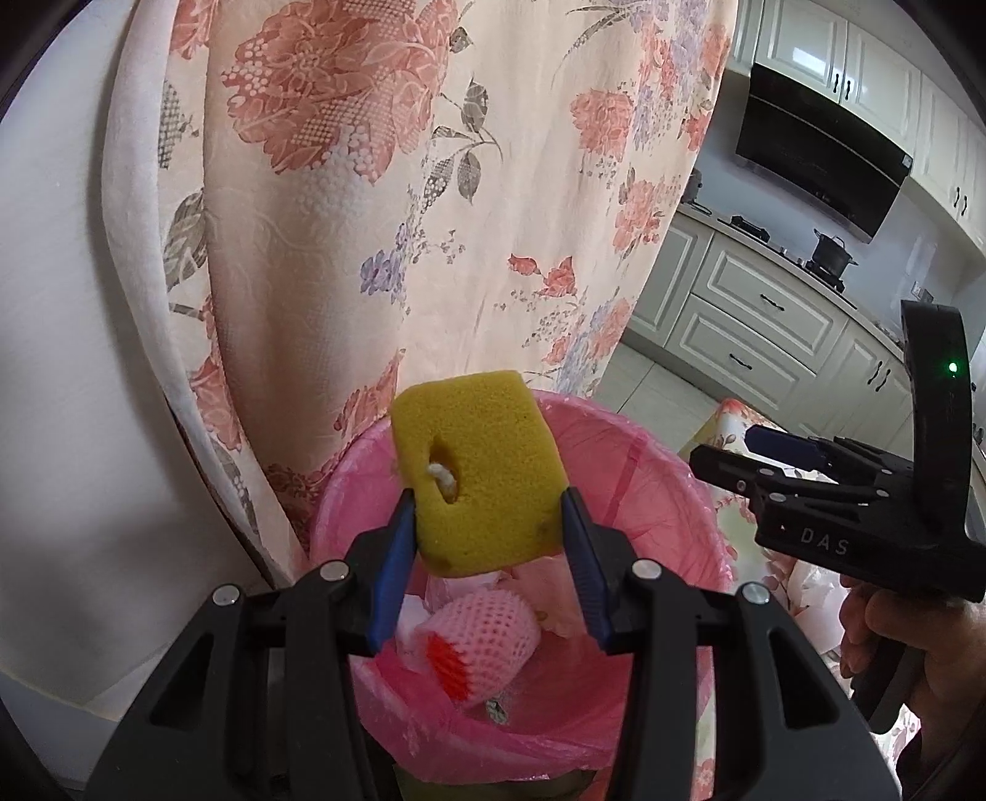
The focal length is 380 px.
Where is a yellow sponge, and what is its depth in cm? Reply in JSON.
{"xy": [480, 426], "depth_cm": 12.5}
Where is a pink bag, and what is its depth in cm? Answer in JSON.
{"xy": [665, 527], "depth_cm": 24.0}
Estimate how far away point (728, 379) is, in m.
1.545
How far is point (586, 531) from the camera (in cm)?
9.3
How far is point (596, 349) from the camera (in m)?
0.597
